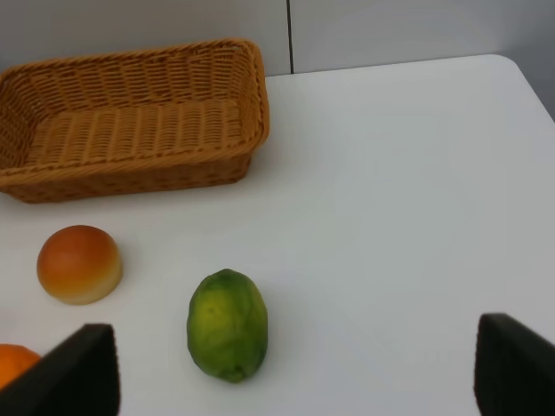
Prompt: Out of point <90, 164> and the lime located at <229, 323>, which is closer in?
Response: The lime located at <229, 323>, I think.

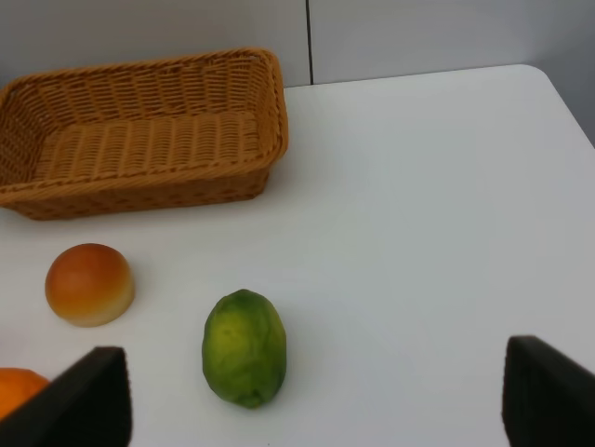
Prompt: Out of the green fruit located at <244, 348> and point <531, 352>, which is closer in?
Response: Point <531, 352>, I think.

